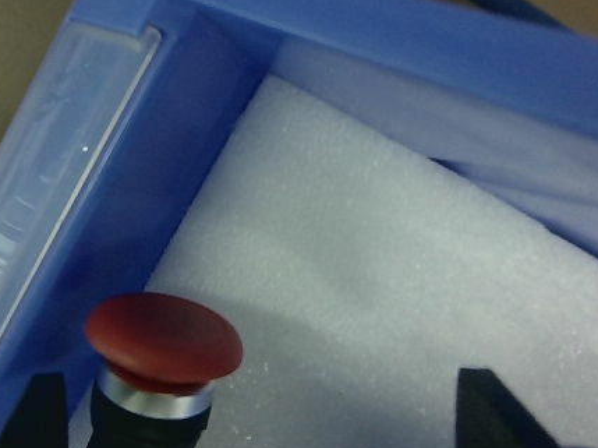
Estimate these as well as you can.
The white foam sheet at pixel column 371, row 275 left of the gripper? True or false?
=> False
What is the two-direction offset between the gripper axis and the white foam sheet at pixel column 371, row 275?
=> 34 mm to the right, 21 mm up
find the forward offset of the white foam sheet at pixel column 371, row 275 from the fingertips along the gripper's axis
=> Approx. 25 mm
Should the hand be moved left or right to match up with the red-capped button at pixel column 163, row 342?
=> Left
